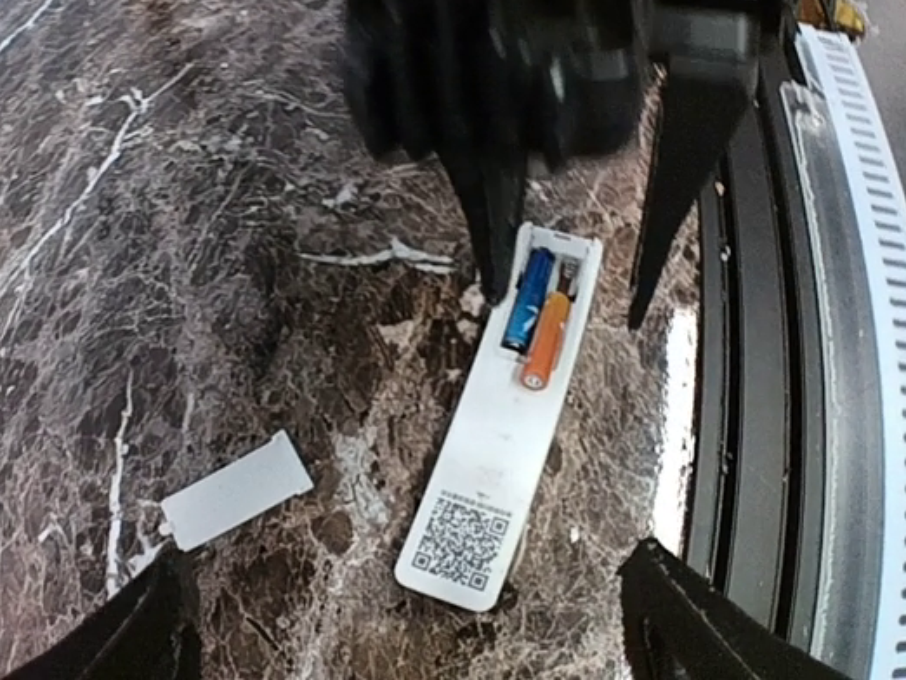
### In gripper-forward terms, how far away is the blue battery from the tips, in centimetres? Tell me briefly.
Something like 14.6cm.

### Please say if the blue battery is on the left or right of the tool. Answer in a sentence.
I'd say right.

